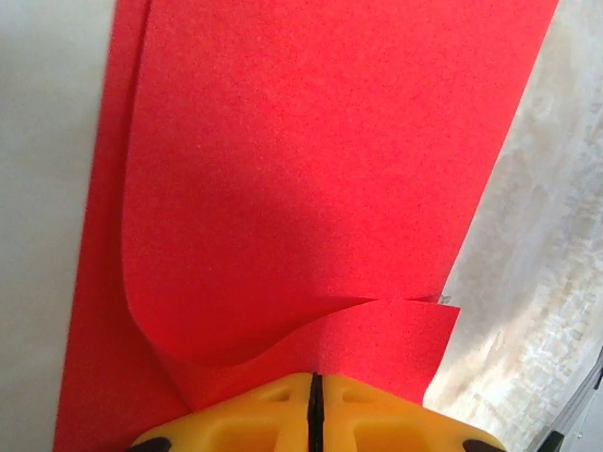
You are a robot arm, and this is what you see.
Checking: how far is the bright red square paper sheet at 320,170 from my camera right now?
Its depth is about 3.0 inches.

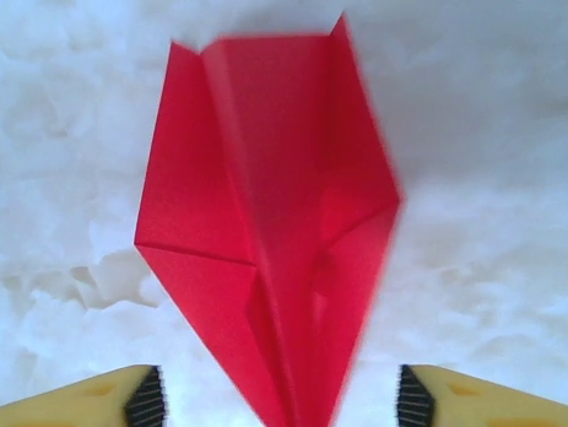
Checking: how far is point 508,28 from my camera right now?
Its depth is about 8.5 inches.

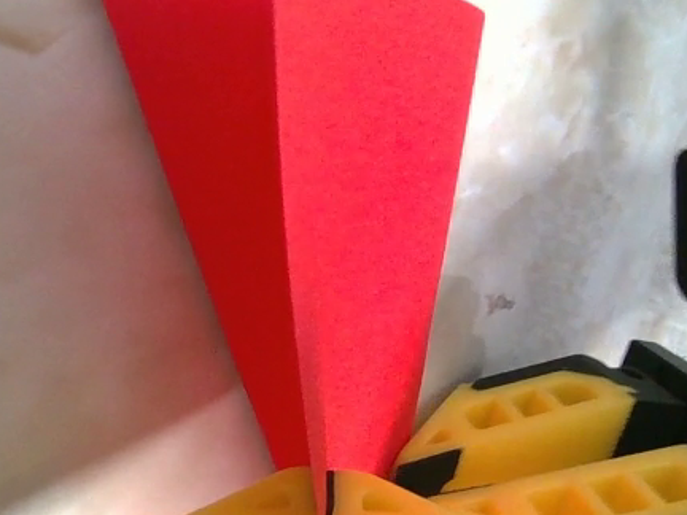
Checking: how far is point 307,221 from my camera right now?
Its depth is about 3.8 inches.

